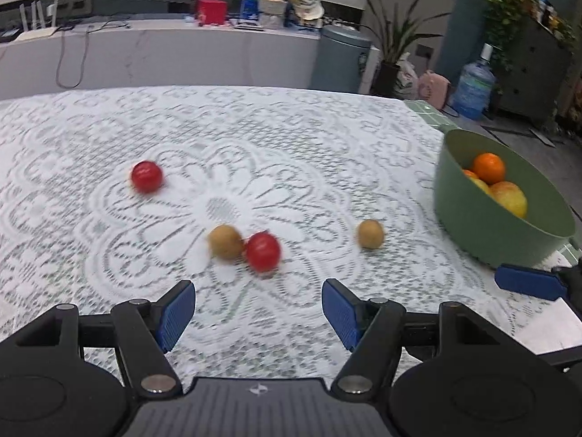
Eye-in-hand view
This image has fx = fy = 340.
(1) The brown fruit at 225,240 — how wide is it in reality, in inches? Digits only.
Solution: 1.0
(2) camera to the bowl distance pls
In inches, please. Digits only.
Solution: 10.5
